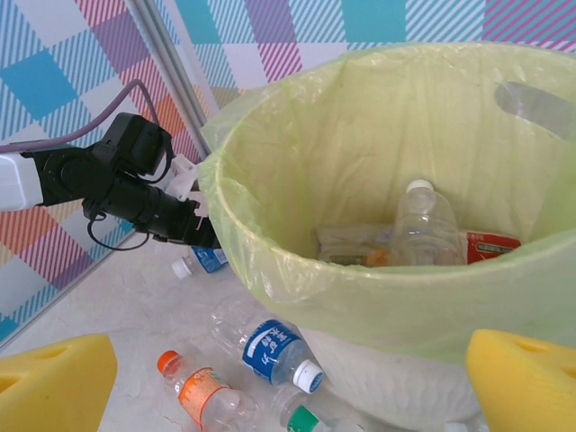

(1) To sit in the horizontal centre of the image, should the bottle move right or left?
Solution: Left
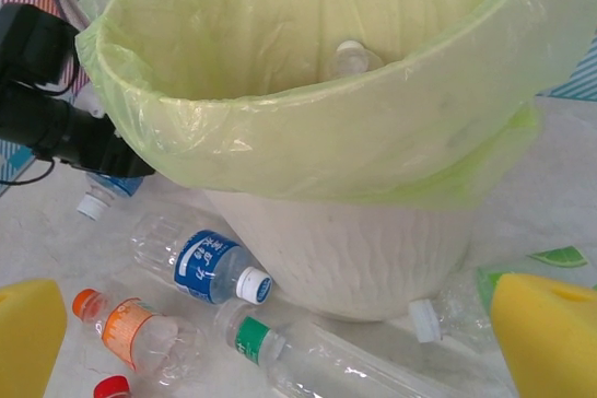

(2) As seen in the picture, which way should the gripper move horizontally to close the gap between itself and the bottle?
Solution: Left
